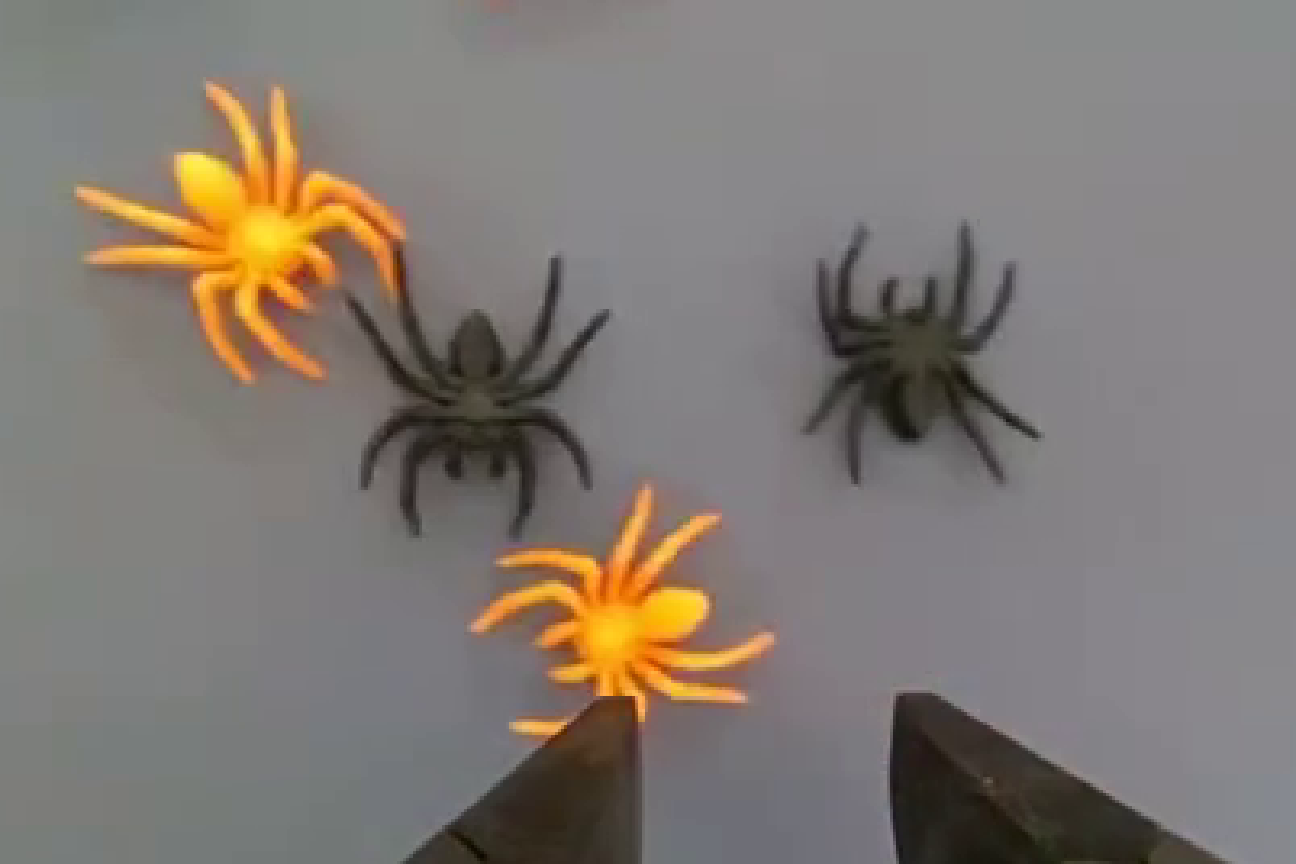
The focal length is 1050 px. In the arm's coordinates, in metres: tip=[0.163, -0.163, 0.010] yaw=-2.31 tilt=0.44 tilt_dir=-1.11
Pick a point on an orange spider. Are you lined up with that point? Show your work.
Orange spider: pixel (620, 630)
Going straight down, the gripper lands at: (727, 730)
Gap right in the picture ≈ -0.014 m
Gap up in the picture ≈ 0.012 m
Picture right, in the arm's axes = (cos(yaw), sin(yaw)) = (cos(-2.31), sin(-2.31)) = (-0.674, -0.739)
Picture up, in the arm's axes = (-sin(yaw), cos(yaw)) = (0.739, -0.674)
Move = gap right · picture right + gap up · picture up = -0.014 · (-0.674, -0.739) + 0.012 · (0.739, -0.674) = (0.018, 0.002) m
Goal = tip + move = (0.163, -0.163) + (0.018, 0.002) = (0.181, -0.161) m
Distance to move = √(0.018² + 0.002²) = 0.018 m
Lined up (within 0.02 m)? 0.018 < 0.02, so yes
